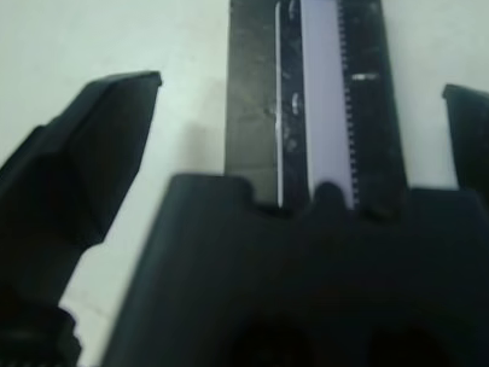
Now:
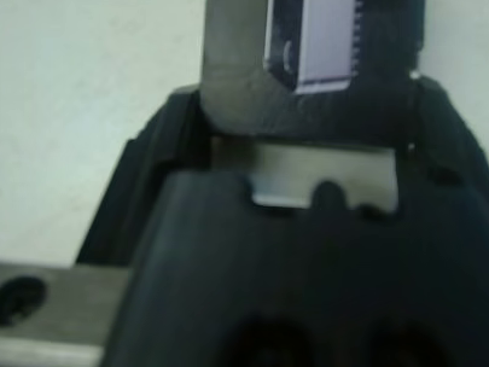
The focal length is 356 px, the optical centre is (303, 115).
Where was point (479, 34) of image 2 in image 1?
out of view
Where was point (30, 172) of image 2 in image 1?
[206, 42]
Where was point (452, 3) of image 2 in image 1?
out of view
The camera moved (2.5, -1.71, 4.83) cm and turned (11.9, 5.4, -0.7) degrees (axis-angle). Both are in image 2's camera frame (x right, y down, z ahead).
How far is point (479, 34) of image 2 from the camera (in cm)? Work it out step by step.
Same point in image 1: out of view, so can't triangulate
Estimated depth ≈ 14.9 cm
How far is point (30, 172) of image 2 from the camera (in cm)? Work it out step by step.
Same point in image 1: (206, 42)
Lens distortion: small
Corrected for the turn = (206, 42) rotated by (-11.9, -5.4, 0.7) degrees = (172, 115)
Shift in x = 172 - 30 = 142 px
Pixels from centre = 172 - 303 = -131 px
Depth = (focal length * move right - pixels from centre * move ahead) / shift = (356 * 2.5 - (-131) * 4.83) / 142 = (890 - (-632.73)) / 142 = 1522.73 / 142 = 10.7 cm
